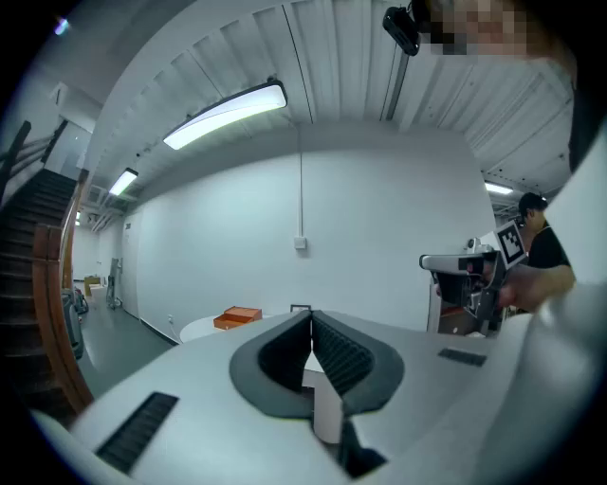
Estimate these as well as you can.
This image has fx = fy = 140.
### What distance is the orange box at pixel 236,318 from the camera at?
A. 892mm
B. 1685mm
A

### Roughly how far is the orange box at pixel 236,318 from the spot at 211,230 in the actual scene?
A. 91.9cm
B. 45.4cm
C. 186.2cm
A

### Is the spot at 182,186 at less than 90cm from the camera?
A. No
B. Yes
A

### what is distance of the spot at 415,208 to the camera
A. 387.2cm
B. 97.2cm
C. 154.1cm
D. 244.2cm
B

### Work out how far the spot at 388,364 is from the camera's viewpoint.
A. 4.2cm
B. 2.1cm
A

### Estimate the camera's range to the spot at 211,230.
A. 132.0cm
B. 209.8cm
A

